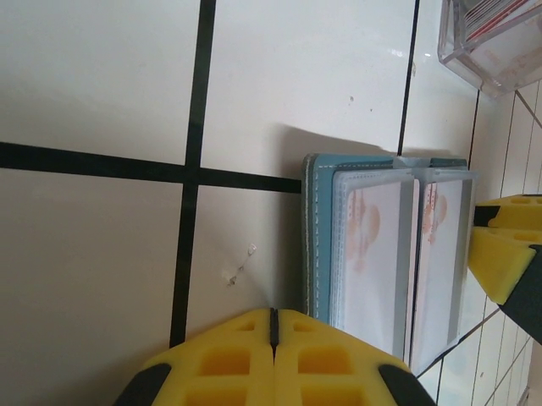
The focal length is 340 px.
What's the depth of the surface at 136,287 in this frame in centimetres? Around 6.8cm
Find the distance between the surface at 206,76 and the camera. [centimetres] Around 7.4cm
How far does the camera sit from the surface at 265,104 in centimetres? Around 8.7cm
